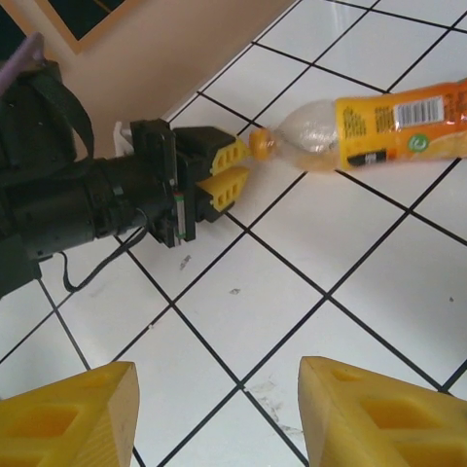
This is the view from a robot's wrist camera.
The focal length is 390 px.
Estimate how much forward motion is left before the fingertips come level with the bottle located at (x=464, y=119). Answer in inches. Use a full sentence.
Only counting the approach direction, the bottle located at (x=464, y=119) is forward of the fingertip plane by 8.9 inches.
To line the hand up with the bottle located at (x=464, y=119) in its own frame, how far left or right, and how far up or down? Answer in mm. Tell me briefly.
The gripper should go 189 millimetres right and 25 millimetres up.
